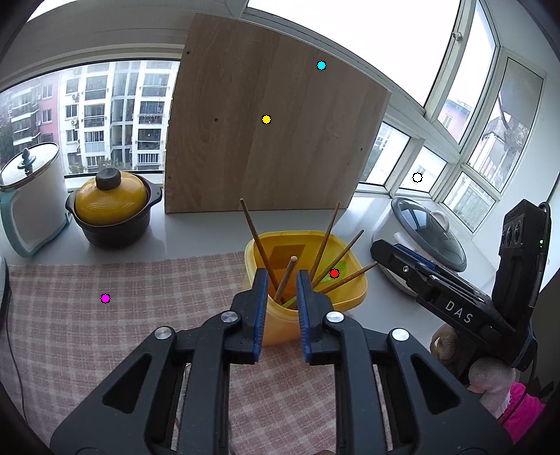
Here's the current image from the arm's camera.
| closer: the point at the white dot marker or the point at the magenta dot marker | the point at the magenta dot marker |
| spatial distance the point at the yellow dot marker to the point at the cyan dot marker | 18cm |
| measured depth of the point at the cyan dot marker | 38cm |
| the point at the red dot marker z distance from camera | 29cm |
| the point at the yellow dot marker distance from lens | 41cm |
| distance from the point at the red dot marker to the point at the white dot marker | 118cm |
